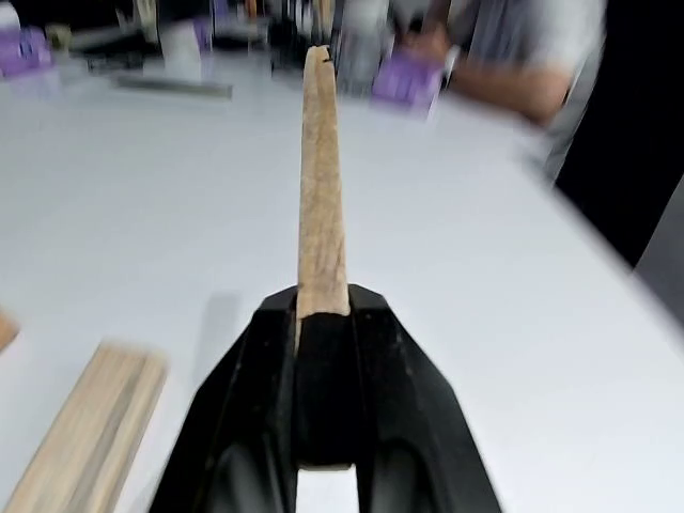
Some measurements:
point (123,464) distance from lens (cm) ... 14.0
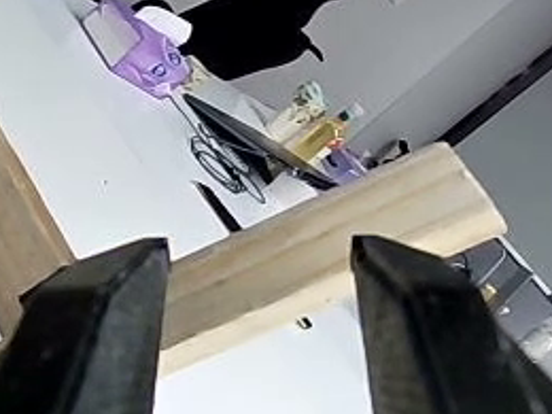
point (47,219) distance from lens (cm) ... 16.0
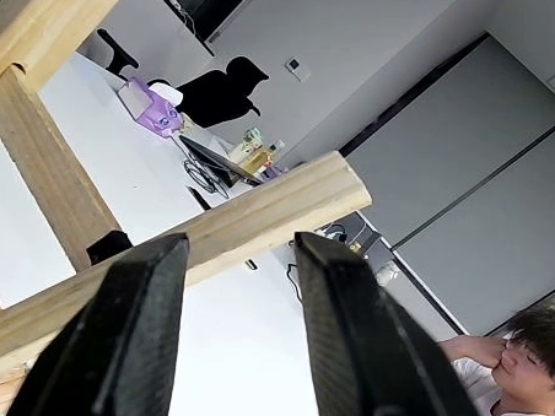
point (251,144) distance from lens (cm) ... 119.1
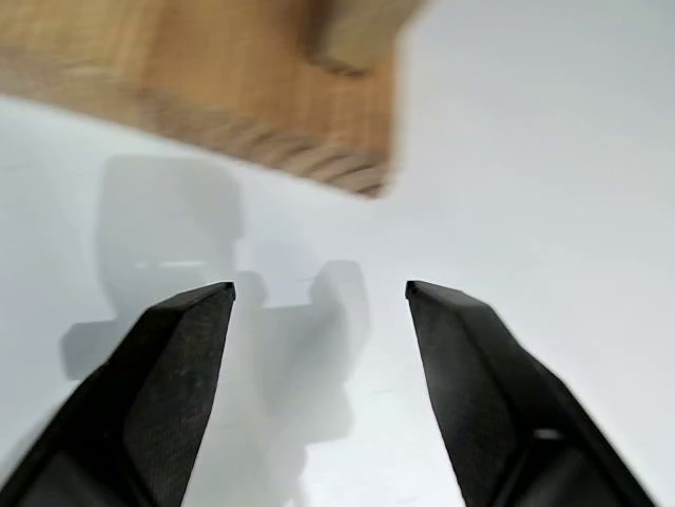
point (280,292) distance from lens (cm) ... 12.9
